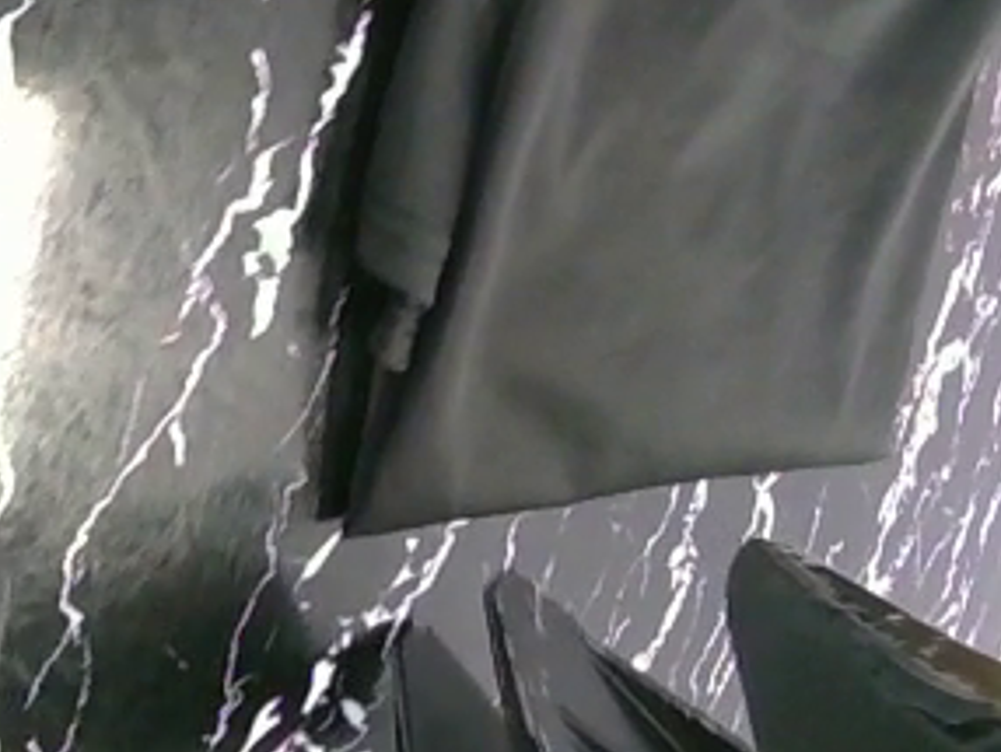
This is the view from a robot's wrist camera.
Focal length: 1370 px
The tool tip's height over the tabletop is 117 mm.
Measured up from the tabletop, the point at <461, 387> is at 21 mm.
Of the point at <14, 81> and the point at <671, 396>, the point at <14, 81> is lower.
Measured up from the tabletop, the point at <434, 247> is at 21 mm.
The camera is 208 mm above the tabletop.
